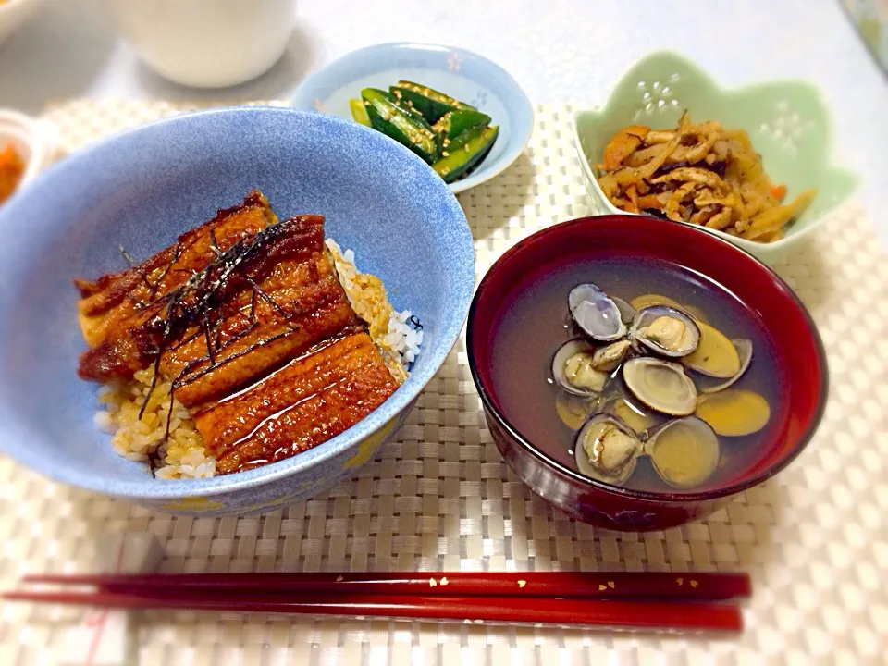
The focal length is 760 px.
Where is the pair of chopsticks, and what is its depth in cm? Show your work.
Pixel: (430, 594)
Opposite edges: (3, 594), (746, 594)
Span in the image = 746 - 3 = 743 px
Real span ≈ 22.6 cm
Distance from the camera = focal length × real span / span in the image = 760 × 22.6 / 743 = 23.1 cm
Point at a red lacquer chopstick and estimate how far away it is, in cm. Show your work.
Pixel: (438, 583)
Opposite edges: (28, 577), (749, 588)
Span in the image = √((749 - 28)² + (588 - 577)²) = 721 px
Real span ≈ 22.0 cm
Distance from the camera = focal length × real span / span in the image = 760 × 22.0 / 721 = 23.2 cm
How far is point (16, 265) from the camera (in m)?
0.246
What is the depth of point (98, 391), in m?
0.266
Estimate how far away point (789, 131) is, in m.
0.332
